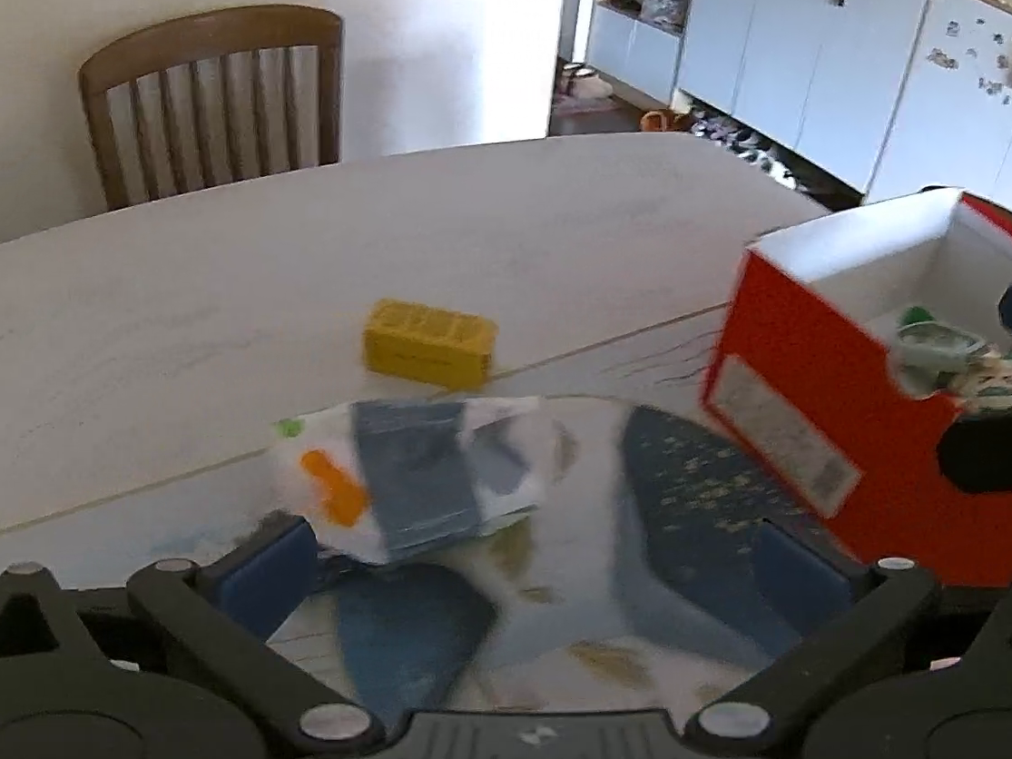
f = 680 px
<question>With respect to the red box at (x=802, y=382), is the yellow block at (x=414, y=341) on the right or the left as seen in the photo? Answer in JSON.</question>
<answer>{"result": "left"}</answer>
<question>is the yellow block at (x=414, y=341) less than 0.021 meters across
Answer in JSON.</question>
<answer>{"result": false}</answer>
